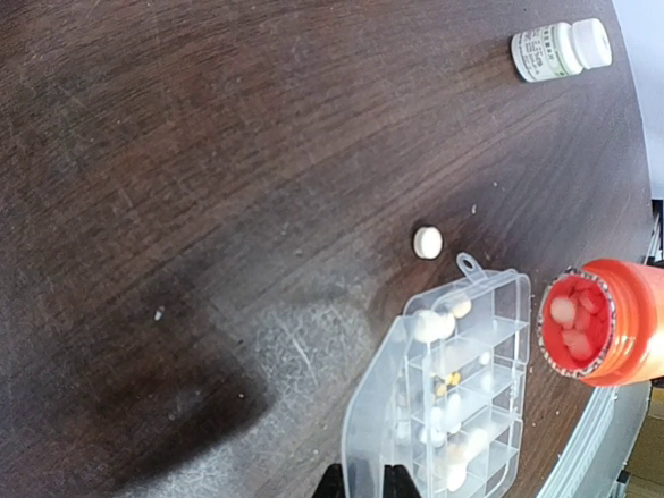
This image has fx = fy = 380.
Which way should the gripper drift, right or left, to bump into the orange bottle near column 640, row 322?
Answer:
right
Would an arrow drawn from the gripper pointing away from the orange bottle near column 640, row 322 aim to the left or right?
Answer:
left
